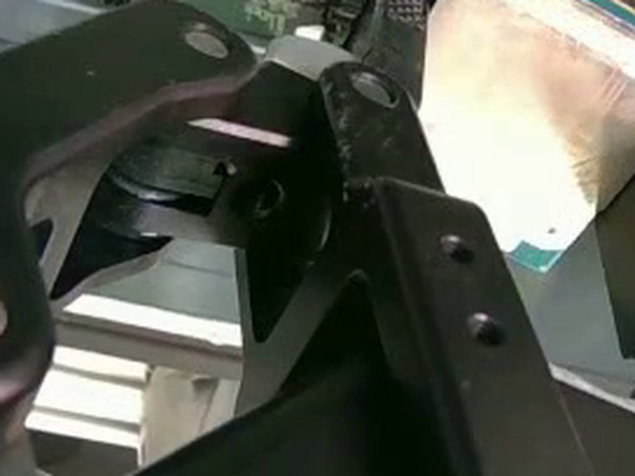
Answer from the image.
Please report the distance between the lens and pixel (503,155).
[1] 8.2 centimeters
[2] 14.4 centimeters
2
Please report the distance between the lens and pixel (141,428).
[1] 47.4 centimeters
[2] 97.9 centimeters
1
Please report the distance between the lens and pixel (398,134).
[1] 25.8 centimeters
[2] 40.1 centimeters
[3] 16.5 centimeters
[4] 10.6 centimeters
4
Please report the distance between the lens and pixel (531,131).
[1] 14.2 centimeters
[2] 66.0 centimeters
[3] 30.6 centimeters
1
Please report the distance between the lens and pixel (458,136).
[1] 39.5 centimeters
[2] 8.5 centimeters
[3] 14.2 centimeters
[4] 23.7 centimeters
3
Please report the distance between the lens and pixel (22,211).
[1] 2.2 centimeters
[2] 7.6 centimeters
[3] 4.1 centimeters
2
